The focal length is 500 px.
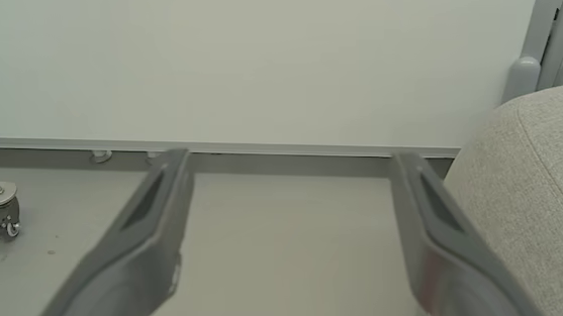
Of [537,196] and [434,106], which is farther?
[434,106]

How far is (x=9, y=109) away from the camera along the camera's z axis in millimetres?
782

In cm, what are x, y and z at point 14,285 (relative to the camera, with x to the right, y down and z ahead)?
(-36.9, 17.6, 68.7)

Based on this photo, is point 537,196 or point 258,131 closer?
point 537,196

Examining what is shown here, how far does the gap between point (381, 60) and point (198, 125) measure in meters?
0.300

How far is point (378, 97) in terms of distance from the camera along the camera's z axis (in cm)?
73.2

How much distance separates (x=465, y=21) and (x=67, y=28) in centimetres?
55.2

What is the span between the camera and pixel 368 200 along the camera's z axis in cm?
80.6

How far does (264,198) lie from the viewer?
815 mm

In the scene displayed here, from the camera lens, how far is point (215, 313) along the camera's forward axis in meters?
0.649

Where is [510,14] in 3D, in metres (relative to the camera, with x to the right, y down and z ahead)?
(0.303, -0.189, 0.645)

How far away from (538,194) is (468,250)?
12.01 inches

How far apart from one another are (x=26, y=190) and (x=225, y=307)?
16.92 inches

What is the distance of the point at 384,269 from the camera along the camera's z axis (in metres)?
0.697

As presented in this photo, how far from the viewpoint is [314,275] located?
0.694 metres

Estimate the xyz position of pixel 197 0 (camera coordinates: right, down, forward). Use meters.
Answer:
(-0.113, -0.213, 0.655)

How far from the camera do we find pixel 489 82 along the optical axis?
70.7cm

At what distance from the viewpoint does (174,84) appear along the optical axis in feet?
2.422

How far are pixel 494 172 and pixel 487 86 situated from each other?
1.177ft
